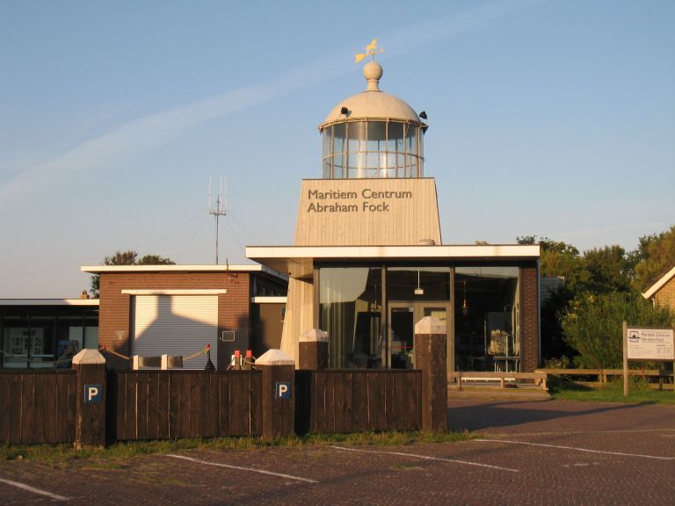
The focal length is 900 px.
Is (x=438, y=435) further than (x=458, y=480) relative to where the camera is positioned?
Yes

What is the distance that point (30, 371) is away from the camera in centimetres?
1248

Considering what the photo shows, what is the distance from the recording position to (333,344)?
24.9 m

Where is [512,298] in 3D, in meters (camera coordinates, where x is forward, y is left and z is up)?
(24.44, -4.74, -1.22)

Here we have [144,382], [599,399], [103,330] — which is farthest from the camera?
[103,330]

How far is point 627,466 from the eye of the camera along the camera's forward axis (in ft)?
36.6

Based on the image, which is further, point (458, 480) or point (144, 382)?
point (144, 382)

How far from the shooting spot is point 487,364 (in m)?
24.2

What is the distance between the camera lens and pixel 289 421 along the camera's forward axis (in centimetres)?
1321

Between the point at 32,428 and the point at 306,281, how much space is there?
16.0m

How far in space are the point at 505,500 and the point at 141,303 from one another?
25469 millimetres

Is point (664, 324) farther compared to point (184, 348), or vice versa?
point (184, 348)

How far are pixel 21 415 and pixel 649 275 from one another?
2055 inches

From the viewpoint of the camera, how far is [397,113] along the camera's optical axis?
88.5 ft

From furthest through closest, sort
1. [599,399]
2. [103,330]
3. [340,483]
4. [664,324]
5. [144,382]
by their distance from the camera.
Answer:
1. [103,330]
2. [664,324]
3. [599,399]
4. [144,382]
5. [340,483]

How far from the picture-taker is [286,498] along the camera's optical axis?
9055 millimetres

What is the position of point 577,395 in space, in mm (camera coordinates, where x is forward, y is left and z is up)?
(22547, -5997, -3563)

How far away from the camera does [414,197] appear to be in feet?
86.0

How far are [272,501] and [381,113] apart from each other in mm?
19170

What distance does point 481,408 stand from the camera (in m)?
19.0

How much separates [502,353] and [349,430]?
449 inches

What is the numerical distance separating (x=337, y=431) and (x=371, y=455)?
1.71 metres

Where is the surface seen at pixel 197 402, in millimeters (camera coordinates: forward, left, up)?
(13023, 2020, -2159)
